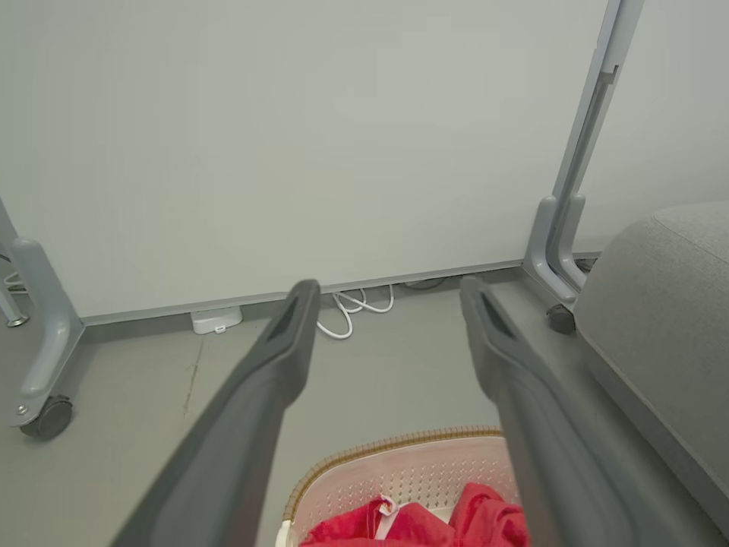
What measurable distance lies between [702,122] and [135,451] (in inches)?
49.24

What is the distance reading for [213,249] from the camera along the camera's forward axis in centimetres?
67.7

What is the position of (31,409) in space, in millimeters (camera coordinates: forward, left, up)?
(562, 478, -196)

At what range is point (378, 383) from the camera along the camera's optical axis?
66.9 centimetres

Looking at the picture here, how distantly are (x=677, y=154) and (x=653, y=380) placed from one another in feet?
2.02

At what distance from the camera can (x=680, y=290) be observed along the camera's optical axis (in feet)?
1.38

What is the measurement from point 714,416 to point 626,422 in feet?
0.73

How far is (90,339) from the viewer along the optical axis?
765 mm

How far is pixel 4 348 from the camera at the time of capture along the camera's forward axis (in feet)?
2.46

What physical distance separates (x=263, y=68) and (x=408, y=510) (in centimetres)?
60.6

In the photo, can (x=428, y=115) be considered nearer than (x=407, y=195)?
Yes

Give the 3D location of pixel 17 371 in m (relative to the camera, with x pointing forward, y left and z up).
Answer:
(0.703, 0.622, -0.175)

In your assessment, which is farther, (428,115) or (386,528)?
(428,115)

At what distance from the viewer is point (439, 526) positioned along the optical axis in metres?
0.38

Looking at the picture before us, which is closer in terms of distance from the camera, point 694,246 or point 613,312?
point 694,246

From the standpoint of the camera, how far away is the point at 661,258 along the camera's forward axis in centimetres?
45.2

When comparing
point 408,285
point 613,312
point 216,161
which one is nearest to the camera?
point 613,312

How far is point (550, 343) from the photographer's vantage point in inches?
29.08

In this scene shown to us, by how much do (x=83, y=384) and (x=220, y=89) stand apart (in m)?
0.55

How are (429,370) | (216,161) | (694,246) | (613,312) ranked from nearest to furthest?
1. (694,246)
2. (613,312)
3. (216,161)
4. (429,370)

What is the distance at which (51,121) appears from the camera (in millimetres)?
519

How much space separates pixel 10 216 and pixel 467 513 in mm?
753

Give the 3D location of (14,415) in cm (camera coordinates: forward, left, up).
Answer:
(55.6, 49.8, -20.3)
